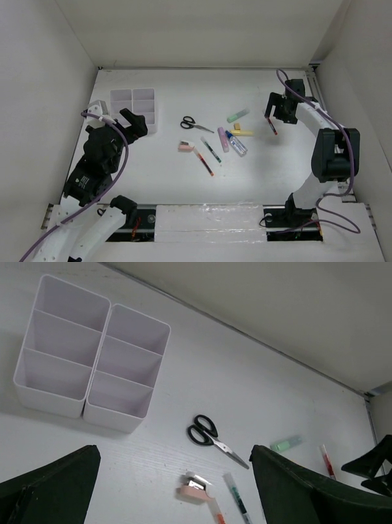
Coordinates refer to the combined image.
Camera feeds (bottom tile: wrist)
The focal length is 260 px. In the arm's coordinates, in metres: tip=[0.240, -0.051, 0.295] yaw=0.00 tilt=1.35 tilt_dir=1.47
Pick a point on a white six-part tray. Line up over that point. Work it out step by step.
White six-part tray: pixel (114, 414)
Spot straight below the gripper: (102, 507)
Offset right in the picture ≈ -0.008 m, ignoring height (the point only appears right of the landing spot because of the viewpoint)
Offset up in the picture ≈ 0.130 m
Picture right, in the arm's axes = (cos(yaw), sin(yaw)) = (cos(0.00), sin(0.00)) = (1.000, 0.000)
Picture up, in the arm's axes = (-sin(yaw), cos(yaw)) = (0.000, 1.000)
Move = offset right × picture right + offset up × picture up = -0.008 × (1.000, 0.000) + 0.130 × (0.000, 1.000) = (-0.008, 0.130) m
New position = tip + move = (0.240, -0.051) + (-0.008, 0.130) = (0.232, 0.079) m
Distance to move = √((-0.008)² + 0.130²) = 0.130 m
Lined up to begin with (within 0.02 m)? 0.130 ≥ 0.02, so no
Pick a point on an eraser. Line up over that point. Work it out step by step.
Eraser: pixel (193, 490)
Spot straight below the gripper: (102, 507)
Offset right in the picture ≈ 0.146 m
Offset up in the picture ≈ 0.033 m
Picture right, in the arm's axes = (cos(yaw), sin(yaw)) = (cos(0.00), sin(0.00)) = (1.000, 0.000)
Picture up, in the arm's axes = (-sin(yaw), cos(yaw)) = (0.000, 1.000)
Move = offset right × picture right + offset up × picture up = 0.146 × (1.000, 0.000) + 0.033 × (0.000, 1.000) = (0.146, 0.033) m
New position = tip + move = (0.240, -0.051) + (0.146, 0.033) = (0.386, -0.018) m
Distance to move = √(0.146² + 0.033²) = 0.150 m
Lined up to begin with (within 0.02 m)? 0.150 ≥ 0.02, so no
